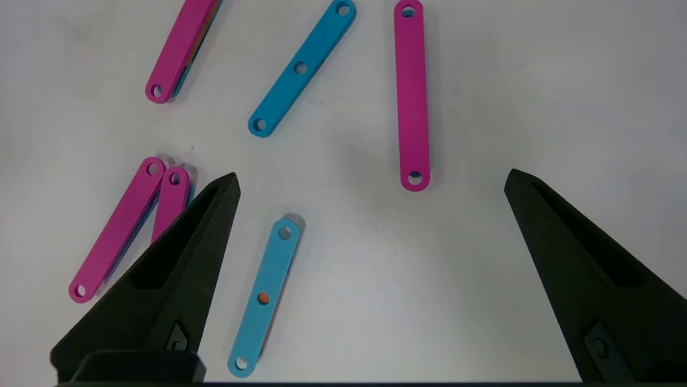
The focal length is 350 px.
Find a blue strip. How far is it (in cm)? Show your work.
Position in the image: (333, 26)
Edge pixels: (291, 59), (313, 75)
Size in the image = sqrt((313 - 291)**2 + (75 - 59)**2) = 27 px
Physical size ~ 1.9 cm
Depth = focal length * physical size / size in the image = 350 * 1.9 / 27 = 24.6 cm
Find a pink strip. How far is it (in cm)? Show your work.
Position in the image: (409, 26)
Edge pixels: (397, 96), (426, 95)
Size in the image = sqrt((426 - 397)**2 + (96 - 95)**2) = 29 px
Physical size ~ 1.9 cm
Depth = focal length * physical size / size in the image = 350 * 1.9 / 29 = 22.9 cm
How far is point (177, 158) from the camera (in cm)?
27.1
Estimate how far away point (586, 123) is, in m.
0.238
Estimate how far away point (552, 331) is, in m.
0.238
